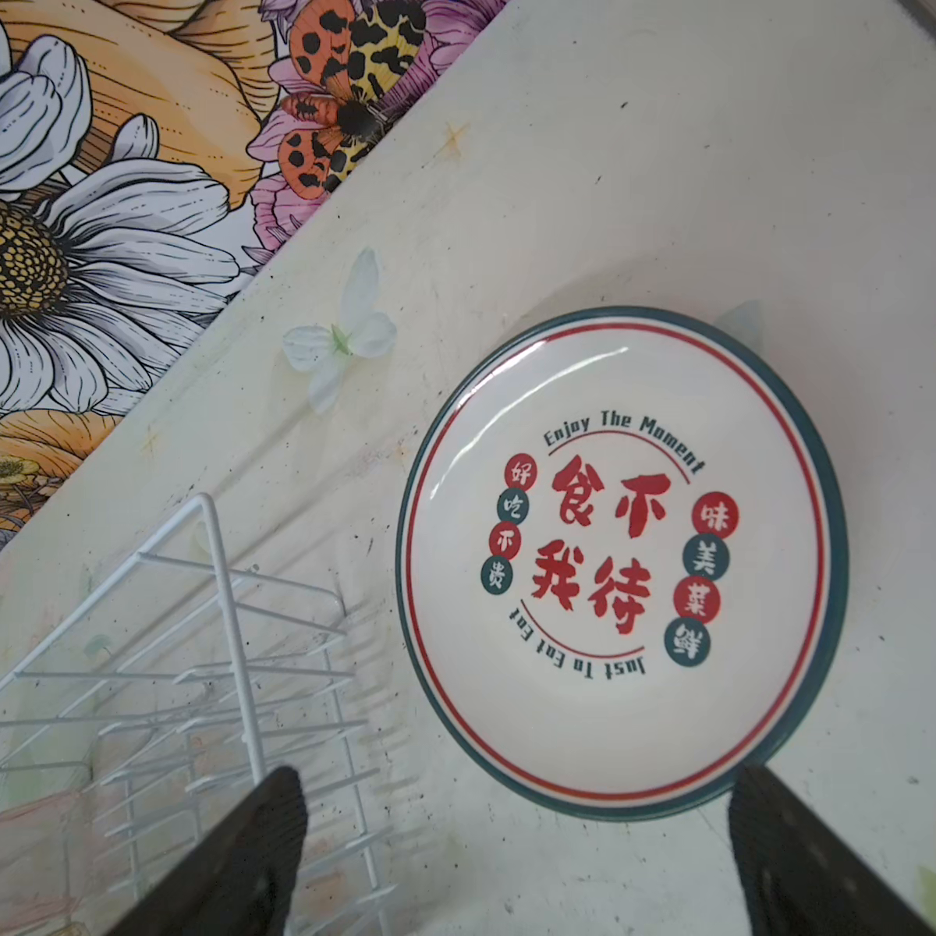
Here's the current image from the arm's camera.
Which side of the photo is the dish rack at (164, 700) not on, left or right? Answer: right
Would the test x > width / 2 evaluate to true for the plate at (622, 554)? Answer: yes
